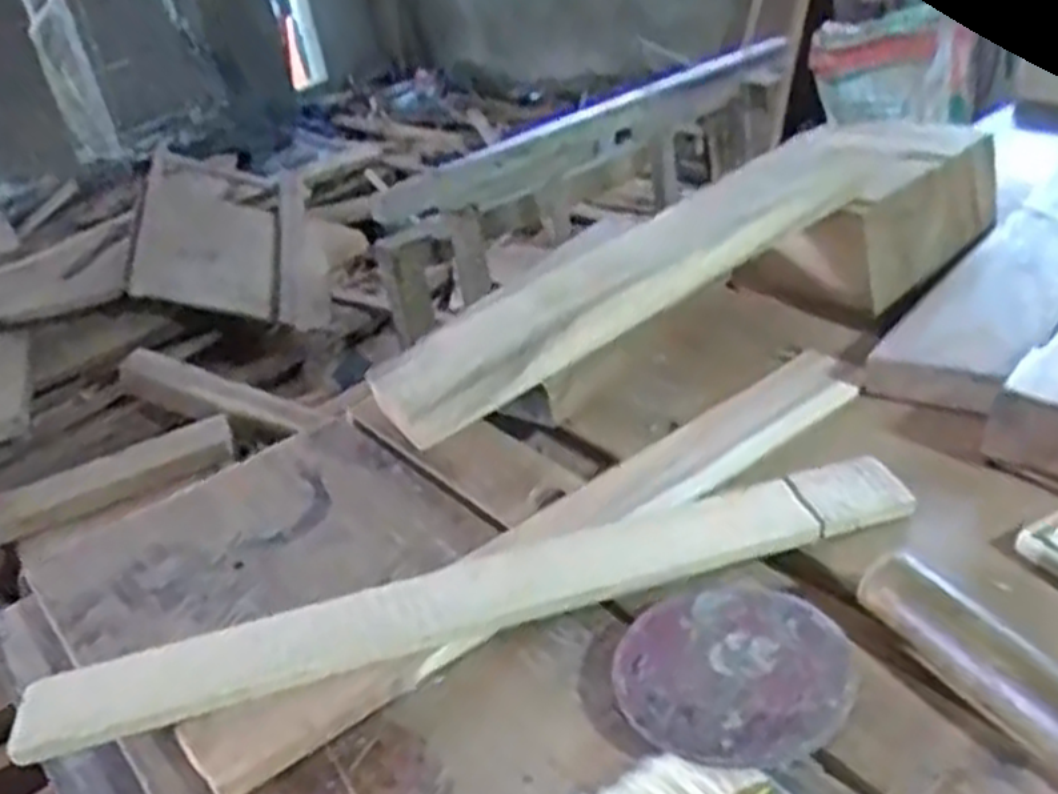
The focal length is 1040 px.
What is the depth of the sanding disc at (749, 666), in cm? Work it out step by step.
Opposite edges: (611, 678), (857, 678)
True span ≈ 10.1 cm
Span in pixels = 857 − 611 = 246 px
Depth = focal length × true span ÷ span in pixels = 1040 × 10.1 ÷ 246 = 42.7 cm
